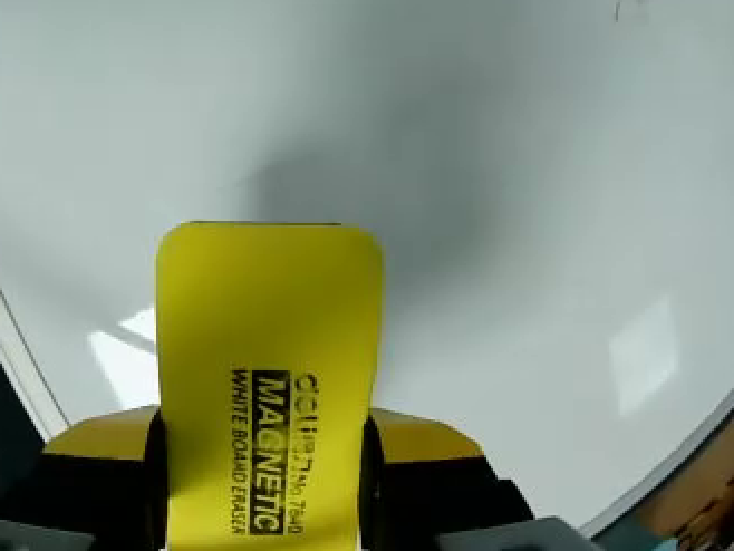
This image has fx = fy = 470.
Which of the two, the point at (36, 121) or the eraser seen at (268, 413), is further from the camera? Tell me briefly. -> The point at (36, 121) is farther.
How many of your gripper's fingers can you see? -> Two fingers
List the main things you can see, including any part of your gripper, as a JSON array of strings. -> ["whiteboard eraser", "gripper fingers", "shiny white surface"]
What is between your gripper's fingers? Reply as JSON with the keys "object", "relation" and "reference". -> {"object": "yellow whiteboard eraser", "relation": "between", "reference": "gripper fingers"}
